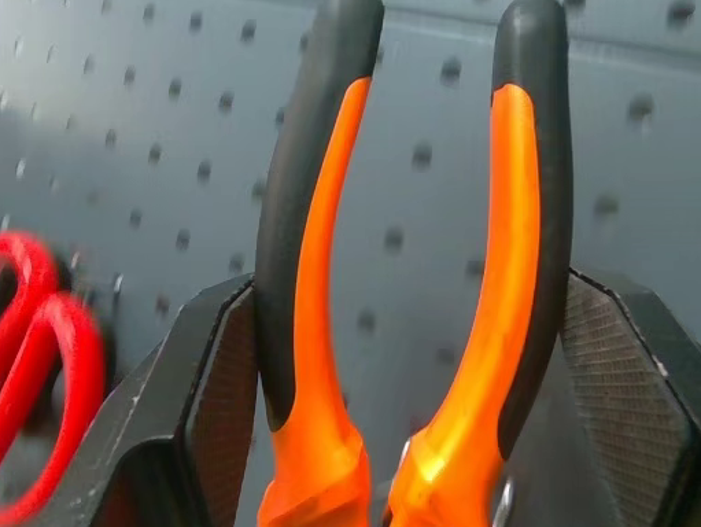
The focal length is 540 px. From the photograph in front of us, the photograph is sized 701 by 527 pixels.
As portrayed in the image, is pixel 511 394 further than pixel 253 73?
No

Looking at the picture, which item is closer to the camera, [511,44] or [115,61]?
[511,44]

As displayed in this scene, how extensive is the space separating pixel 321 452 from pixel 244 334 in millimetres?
22

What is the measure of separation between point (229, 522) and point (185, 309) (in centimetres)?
3.1

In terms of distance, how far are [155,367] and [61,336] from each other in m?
0.114

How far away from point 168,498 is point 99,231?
0.476ft

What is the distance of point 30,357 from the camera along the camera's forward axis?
0.174 metres

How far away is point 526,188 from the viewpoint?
0.081 meters

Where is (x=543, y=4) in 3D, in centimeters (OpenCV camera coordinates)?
(3.1, -4.2, 8.4)

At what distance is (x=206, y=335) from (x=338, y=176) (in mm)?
30

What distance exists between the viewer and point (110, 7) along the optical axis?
19.4cm

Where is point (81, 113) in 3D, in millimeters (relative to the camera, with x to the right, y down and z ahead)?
(-98, -55, 196)

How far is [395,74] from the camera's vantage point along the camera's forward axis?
146 mm

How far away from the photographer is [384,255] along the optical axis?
5.62 inches

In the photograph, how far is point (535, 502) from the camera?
0.387ft

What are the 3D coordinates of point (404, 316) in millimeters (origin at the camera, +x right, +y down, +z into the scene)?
(14, 13, 139)

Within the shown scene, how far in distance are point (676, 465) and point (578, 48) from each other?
0.332ft

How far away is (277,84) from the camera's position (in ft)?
0.531

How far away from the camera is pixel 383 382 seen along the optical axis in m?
0.139

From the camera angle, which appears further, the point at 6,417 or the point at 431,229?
the point at 6,417

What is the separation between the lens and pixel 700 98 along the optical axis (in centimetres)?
11.7

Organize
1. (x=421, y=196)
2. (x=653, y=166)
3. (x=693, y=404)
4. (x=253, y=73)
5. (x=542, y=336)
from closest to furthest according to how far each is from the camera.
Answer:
1. (x=693, y=404)
2. (x=542, y=336)
3. (x=653, y=166)
4. (x=421, y=196)
5. (x=253, y=73)

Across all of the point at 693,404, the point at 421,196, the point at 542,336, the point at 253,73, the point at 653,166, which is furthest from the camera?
the point at 253,73
